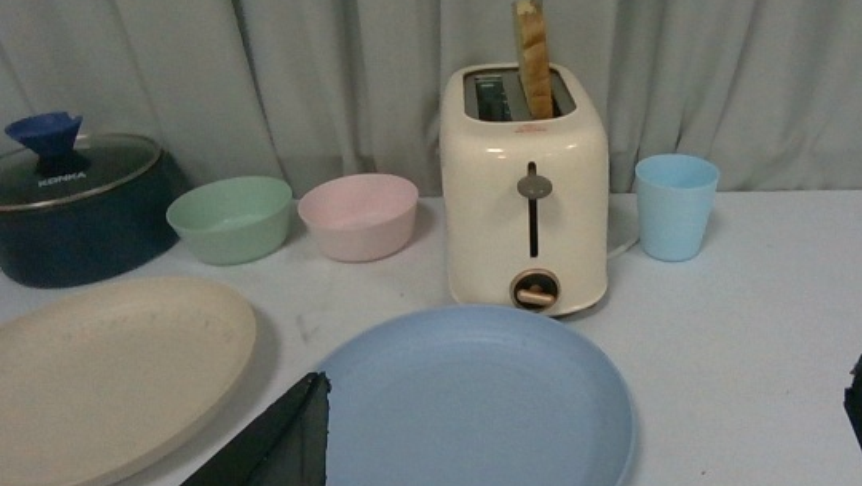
Comparing how far the beige plate at pixel (115, 373) and the blue plate at pixel (481, 445) are from the camera, the farther is the beige plate.
In real life, the cream toaster is about eighteen centimetres long.
The range from the camera to the cream toaster is forty-five centimetres.
The breadth of the cream toaster is about thirteen centimetres.
